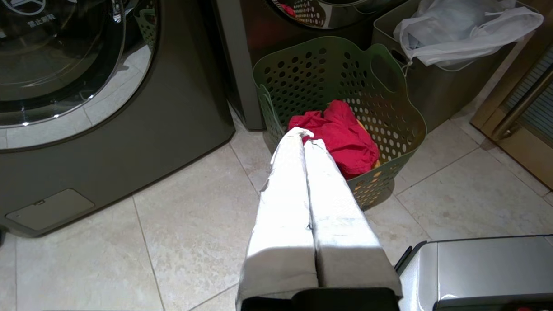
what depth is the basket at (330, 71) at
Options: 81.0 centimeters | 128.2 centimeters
81.0 centimeters
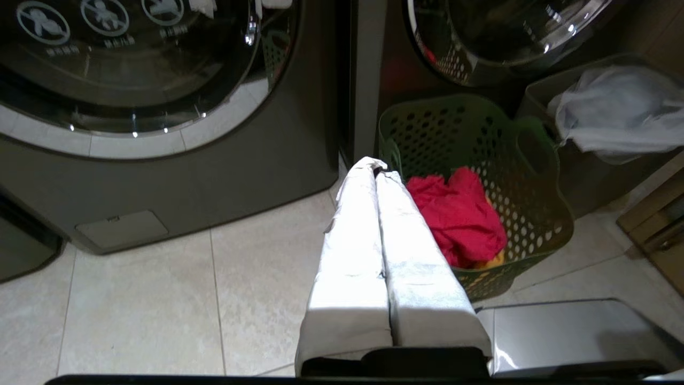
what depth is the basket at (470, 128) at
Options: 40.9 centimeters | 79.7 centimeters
79.7 centimeters
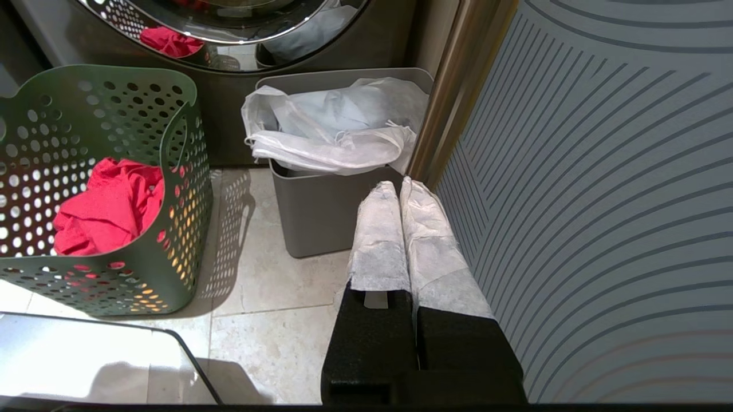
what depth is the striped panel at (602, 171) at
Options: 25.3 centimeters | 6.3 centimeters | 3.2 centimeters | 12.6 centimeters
25.3 centimeters
